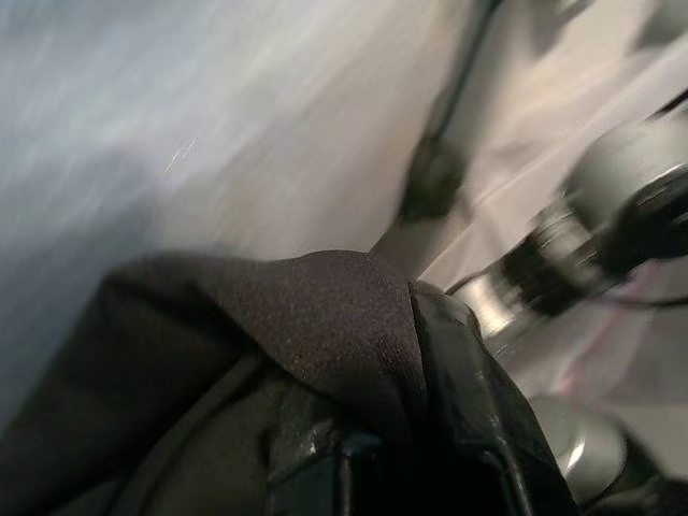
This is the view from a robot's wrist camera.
estimated depth of point [243, 22] (cm)	16.1
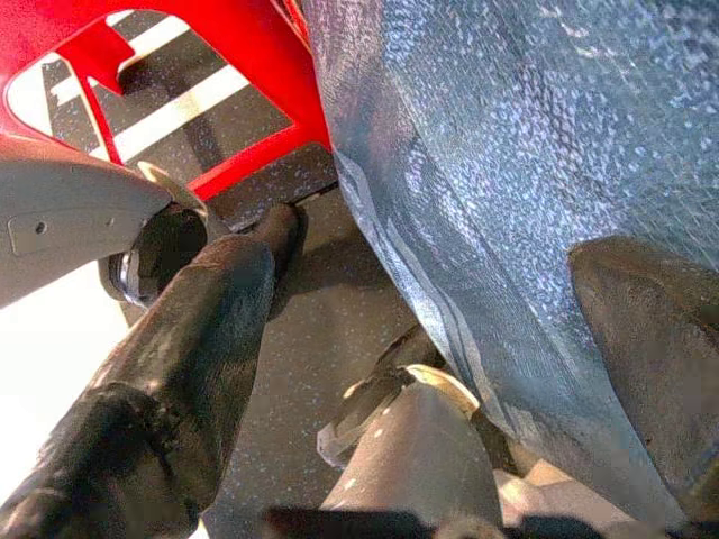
estimated depth of point [686, 474] (cm)	6.9
